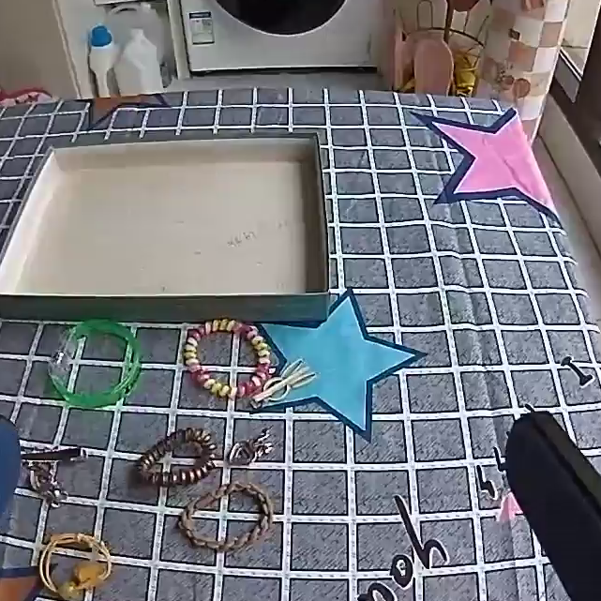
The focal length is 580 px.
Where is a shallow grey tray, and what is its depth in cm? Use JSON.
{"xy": [163, 229], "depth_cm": 53.7}
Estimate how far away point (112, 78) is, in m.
1.57
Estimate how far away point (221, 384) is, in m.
0.42
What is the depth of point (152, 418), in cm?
41.0
